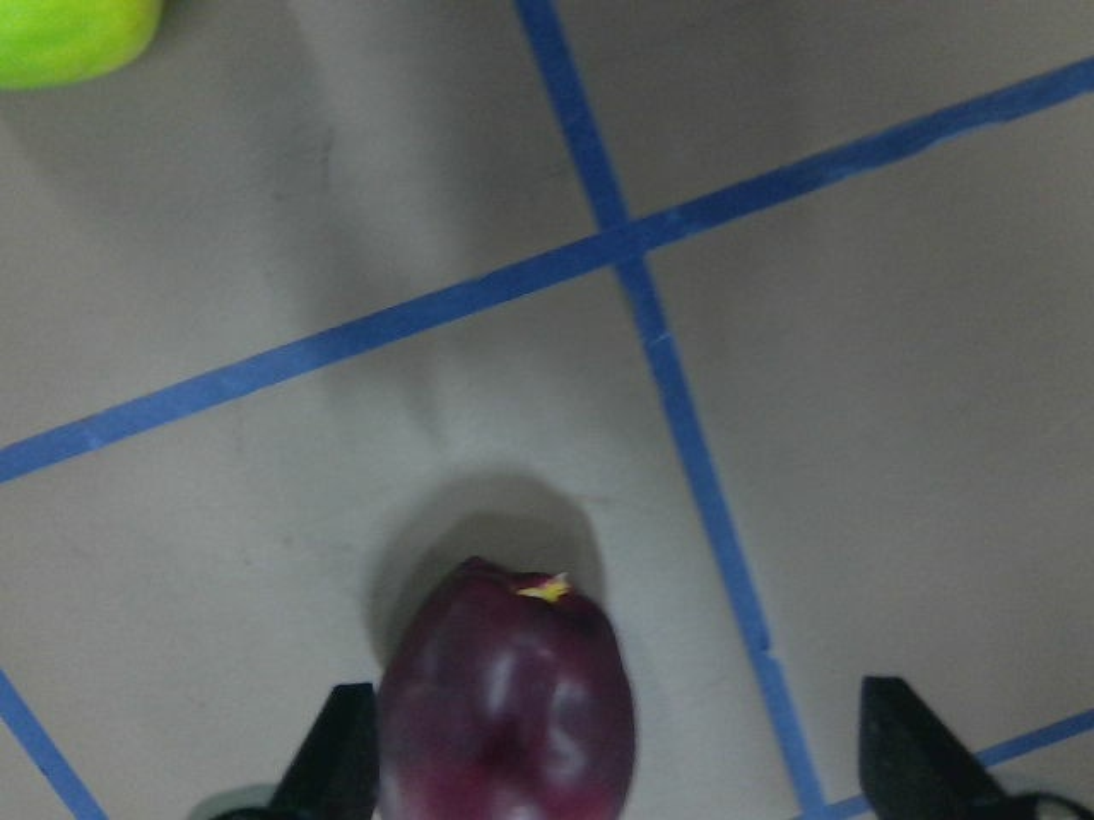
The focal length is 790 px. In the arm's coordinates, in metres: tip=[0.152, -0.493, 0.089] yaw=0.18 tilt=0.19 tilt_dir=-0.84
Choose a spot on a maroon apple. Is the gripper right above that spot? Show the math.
Maroon apple: at (508, 701)
Spot straight below the gripper: (560, 507)
Offset right in the picture ≈ -0.020 m
Offset up in the picture ≈ -0.036 m
Picture right, in the arm's axes = (cos(yaw), sin(yaw)) = (cos(0.18), sin(0.18)) = (0.984, 0.179)
Picture up, in the arm's axes = (-sin(yaw), cos(yaw)) = (-0.179, 0.984)
Move = offset right × picture right + offset up × picture up = -0.020 × (0.984, 0.179) + (-0.036) × (-0.179, 0.984) = (-0.013, -0.039) m
Goal = tip + move = (0.152, -0.493) + (-0.013, -0.039) = (0.139, -0.532) m
Distance to move = √((-0.013)² + (-0.039)²) = 0.041 m
Lined up (within 0.02 m)? 0.041 ≥ 0.02, so no
